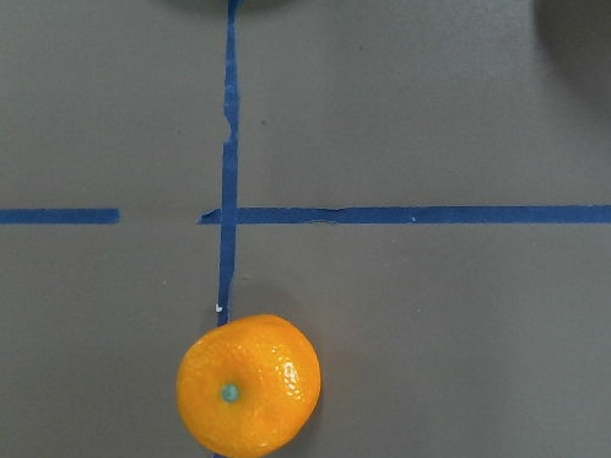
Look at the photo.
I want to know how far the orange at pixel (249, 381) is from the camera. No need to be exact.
28 centimeters
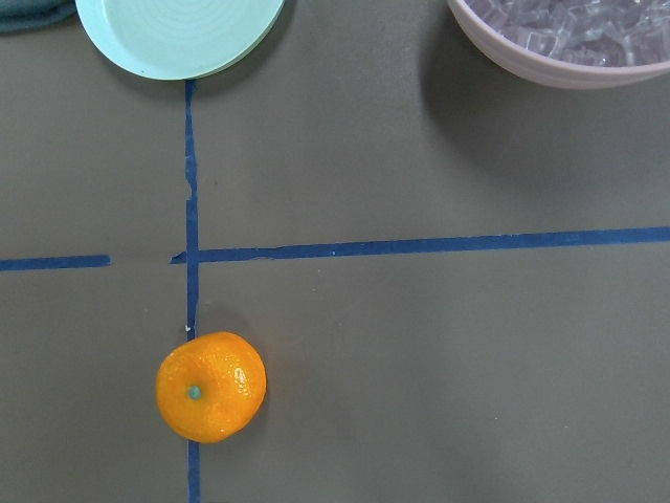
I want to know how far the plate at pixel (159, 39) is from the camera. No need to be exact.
40 centimeters
